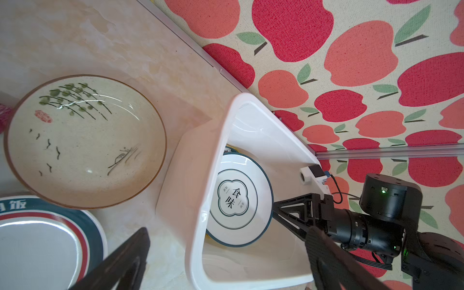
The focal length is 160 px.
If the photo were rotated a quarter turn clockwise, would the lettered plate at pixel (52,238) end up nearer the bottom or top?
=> Top.
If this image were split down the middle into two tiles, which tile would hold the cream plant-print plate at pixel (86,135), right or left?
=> Left.
